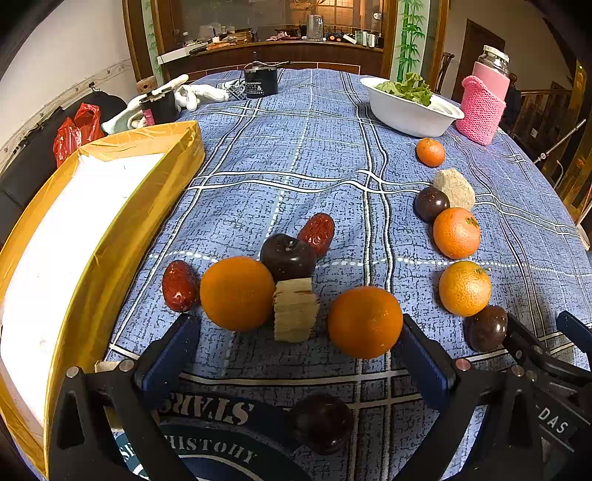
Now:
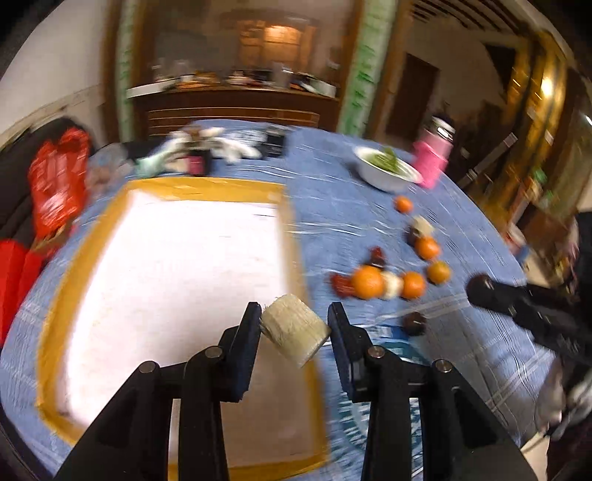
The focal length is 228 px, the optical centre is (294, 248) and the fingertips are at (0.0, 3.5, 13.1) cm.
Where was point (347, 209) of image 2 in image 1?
[317, 152]
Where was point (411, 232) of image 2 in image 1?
[432, 198]
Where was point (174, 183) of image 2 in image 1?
[113, 142]
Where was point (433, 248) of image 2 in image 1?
[465, 234]
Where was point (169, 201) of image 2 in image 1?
[106, 161]
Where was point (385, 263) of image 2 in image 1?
[315, 256]
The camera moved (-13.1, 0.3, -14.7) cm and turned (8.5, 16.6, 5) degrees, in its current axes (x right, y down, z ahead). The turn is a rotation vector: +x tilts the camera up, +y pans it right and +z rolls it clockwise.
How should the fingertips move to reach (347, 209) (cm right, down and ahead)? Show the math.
In image 1: (317, 152)
Lens distortion: small
Corrected for the turn = (317, 152) rotated by (-8.5, -16.6, -5) degrees = (244, 190)
Shift in x = 244 - 347 = -103 px
Pixels from centre = 244 - 294 = -50 px
Depth = (focal length * move right - pixels from centre * move ahead) / shift = (228 * (-13.1) - (-50) * (-14.7)) / (-103) = (-2986.8 - 735) / (-103) = -3721.8 / (-103) = 36.1 cm
Right of the camera ≈ 8.7 cm
Down from the camera ≈ -6.3 cm
Offset = (right, down, depth) - fingertips = (8.7, -6.3, 36.1) - (0.0, 3.5, 13.1) = (8.7, -9.8, 23.0) cm
Between the fingers? no
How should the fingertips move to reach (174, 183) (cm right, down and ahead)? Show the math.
In image 1: (113, 142)
Lens distortion: too large to triangulate
Depth ≈ 27.7 cm
Right of the camera ≈ -16.8 cm
Down from the camera ≈ -9.1 cm
Offset = (right, down, depth) - fingertips = (-16.8, -9.1, 27.7) - (0.0, 3.5, 13.1) = (-16.8, -12.6, 14.6) cm
Between the fingers? no
